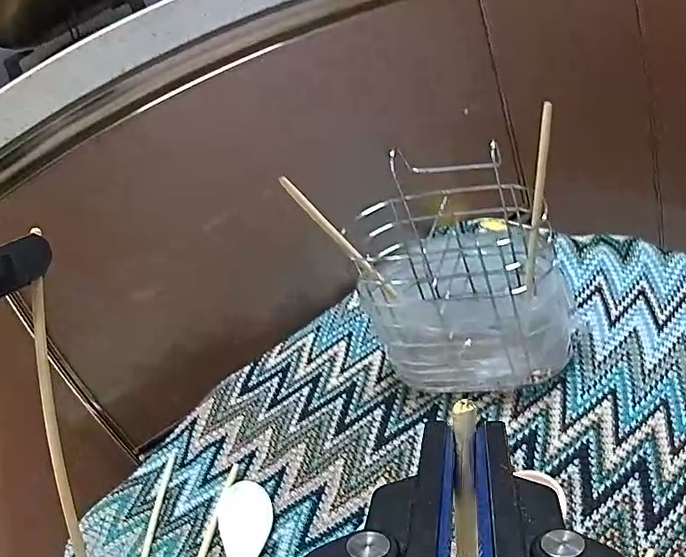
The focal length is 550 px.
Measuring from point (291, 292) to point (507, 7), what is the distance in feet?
1.334

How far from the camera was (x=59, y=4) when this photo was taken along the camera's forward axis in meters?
0.558

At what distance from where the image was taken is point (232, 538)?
0.354 m

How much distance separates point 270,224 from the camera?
54.0 cm

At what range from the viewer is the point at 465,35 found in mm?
555

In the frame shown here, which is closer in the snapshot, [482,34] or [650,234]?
[482,34]

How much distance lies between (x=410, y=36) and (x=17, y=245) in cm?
44.6

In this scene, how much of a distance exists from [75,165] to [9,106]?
0.278ft

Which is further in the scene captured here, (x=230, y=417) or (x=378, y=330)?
(x=230, y=417)

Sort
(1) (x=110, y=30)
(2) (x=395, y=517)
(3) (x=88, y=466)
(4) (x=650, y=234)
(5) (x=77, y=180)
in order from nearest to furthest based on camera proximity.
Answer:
(2) (x=395, y=517) < (1) (x=110, y=30) < (5) (x=77, y=180) < (3) (x=88, y=466) < (4) (x=650, y=234)

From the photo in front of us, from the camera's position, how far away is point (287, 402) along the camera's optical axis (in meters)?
0.469

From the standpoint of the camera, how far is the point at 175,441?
18.70 inches

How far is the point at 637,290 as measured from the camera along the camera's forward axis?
1.383 feet

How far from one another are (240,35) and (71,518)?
1.329 feet

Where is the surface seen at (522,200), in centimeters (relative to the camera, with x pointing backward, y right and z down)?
(-68.0, 23.0, -10.3)

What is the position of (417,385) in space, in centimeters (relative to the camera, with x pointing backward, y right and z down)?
(-41.9, 5.7, 8.3)

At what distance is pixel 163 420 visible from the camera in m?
0.560

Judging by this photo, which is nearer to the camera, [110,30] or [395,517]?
[395,517]

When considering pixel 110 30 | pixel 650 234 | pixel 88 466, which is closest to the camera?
pixel 110 30

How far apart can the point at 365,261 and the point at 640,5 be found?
2.034ft

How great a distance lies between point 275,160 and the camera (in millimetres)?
519

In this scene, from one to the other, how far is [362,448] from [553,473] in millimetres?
143

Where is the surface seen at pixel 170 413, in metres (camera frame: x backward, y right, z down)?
(-0.561, -0.191, 0.141)
